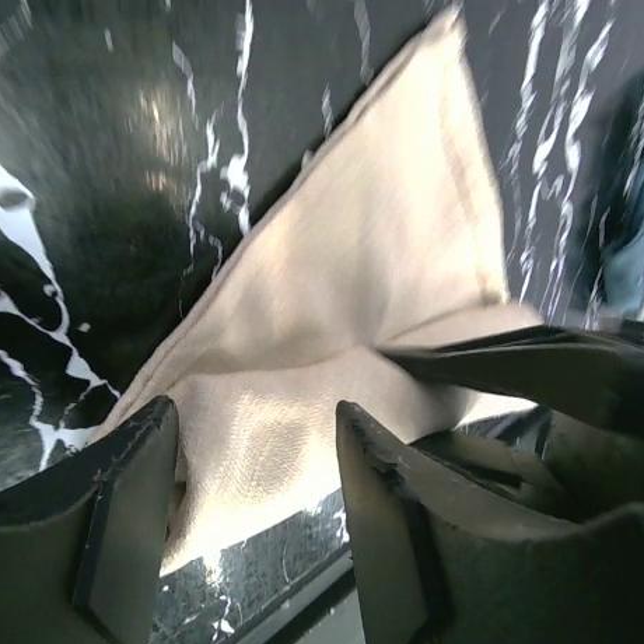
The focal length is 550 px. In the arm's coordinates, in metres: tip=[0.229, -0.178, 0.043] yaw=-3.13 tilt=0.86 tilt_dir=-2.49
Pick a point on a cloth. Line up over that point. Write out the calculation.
Cloth: pixel (378, 252)
Spot straight below the gripper: (234, 397)
Offset right in the picture ~ 0.092 m
Offset up in the picture ~ 0.025 m
Picture right, in the arm's axes = (cos(yaw), sin(yaw)) = (cos(-3.13), sin(-3.13)) = (-1.000, -0.012)
Picture up, in the arm's axes = (-sin(yaw), cos(yaw)) = (0.012, -1.000)
Move = offset right * picture right + offset up * picture up = 0.092 * (-1.000, -0.012) + 0.025 * (0.012, -1.000) = (-0.092, -0.026) m
Target = tip + move = (0.229, -0.178) + (-0.092, -0.026) = (0.137, -0.204) m
Length of the move = sqrt((-0.092)**2 + (-0.026)**2) = 0.096 m
Already lined up (within 0.02 m)? 0.096 >= 0.02, so no
